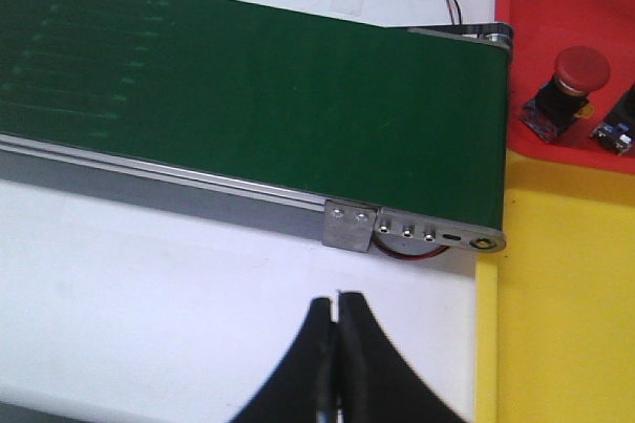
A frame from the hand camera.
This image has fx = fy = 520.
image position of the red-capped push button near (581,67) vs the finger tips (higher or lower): higher
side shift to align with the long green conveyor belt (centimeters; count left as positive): 5.8
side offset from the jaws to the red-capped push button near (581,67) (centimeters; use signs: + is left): -16.9
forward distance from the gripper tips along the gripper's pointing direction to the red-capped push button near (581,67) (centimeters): 27.6
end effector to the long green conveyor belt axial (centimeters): 25.1
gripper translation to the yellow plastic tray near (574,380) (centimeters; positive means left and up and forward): -15.5, -16.4, 18.2
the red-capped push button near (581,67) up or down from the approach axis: up
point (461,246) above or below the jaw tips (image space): above
